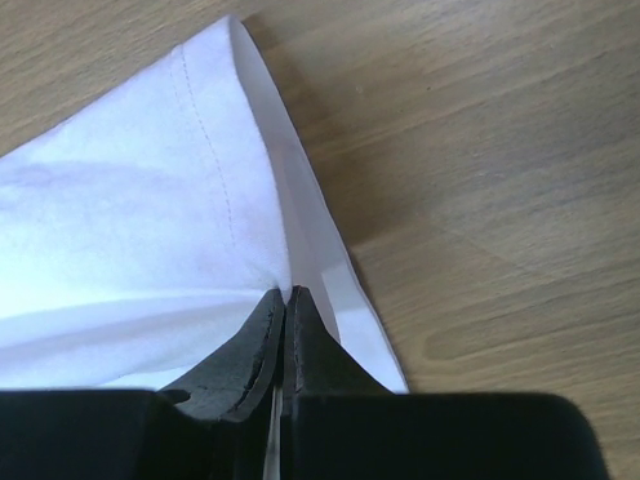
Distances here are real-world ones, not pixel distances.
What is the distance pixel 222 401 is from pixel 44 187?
16.9 centimetres

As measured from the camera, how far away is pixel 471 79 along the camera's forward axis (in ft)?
0.575

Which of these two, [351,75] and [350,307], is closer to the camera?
[351,75]

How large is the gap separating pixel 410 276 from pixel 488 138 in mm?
59

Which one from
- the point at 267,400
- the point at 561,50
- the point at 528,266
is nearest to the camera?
the point at 267,400

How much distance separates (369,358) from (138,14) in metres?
0.160

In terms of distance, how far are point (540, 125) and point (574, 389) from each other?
10.7cm

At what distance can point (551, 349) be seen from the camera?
0.203m

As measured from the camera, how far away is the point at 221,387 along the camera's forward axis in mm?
78

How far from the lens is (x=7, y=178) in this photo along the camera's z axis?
206 mm

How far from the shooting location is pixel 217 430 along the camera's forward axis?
4.4 cm

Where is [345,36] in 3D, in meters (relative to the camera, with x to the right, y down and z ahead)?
(0.009, -0.071, 0.177)

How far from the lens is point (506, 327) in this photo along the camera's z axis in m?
0.202

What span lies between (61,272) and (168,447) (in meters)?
0.195

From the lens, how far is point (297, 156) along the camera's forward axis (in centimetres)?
19.0

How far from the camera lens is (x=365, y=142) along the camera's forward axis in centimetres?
18.7

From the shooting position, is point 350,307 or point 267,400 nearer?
point 267,400

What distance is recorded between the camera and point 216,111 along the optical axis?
0.181 m

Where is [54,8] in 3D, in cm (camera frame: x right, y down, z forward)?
(-10.0, -8.7, 18.7)

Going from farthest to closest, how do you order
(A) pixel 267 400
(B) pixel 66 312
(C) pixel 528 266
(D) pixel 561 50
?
1. (B) pixel 66 312
2. (C) pixel 528 266
3. (D) pixel 561 50
4. (A) pixel 267 400

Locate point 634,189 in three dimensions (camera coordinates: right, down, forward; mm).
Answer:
(110, -18, 179)

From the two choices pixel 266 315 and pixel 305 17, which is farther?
pixel 305 17

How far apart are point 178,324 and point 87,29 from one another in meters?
0.120
